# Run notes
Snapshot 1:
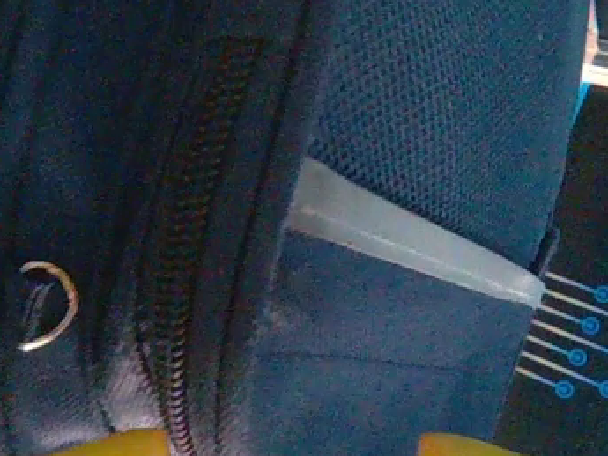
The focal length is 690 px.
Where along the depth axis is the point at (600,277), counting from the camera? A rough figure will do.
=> 76 cm.
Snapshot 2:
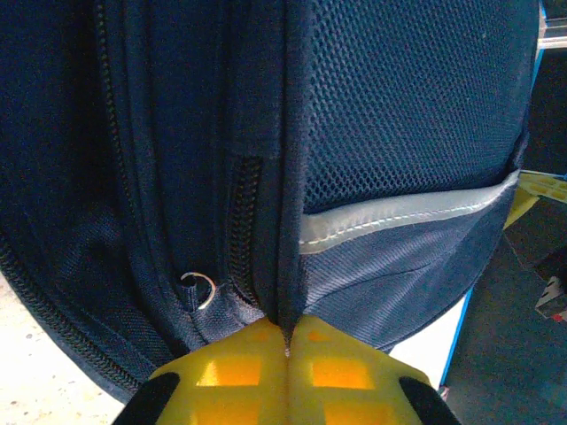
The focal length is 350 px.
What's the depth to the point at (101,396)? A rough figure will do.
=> 17 cm, roughly.
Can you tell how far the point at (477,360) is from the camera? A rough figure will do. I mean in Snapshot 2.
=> Roughly 70 cm.
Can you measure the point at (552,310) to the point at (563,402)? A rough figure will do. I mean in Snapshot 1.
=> They're about 10 cm apart.
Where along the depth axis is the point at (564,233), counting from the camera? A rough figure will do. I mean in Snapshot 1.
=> Depth: 79 cm.
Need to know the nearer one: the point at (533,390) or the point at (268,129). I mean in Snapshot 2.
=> Closer: the point at (268,129)
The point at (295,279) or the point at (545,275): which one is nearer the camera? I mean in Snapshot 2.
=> The point at (295,279) is nearer.
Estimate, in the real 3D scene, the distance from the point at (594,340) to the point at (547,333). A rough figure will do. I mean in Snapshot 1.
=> Looks like 5 cm.
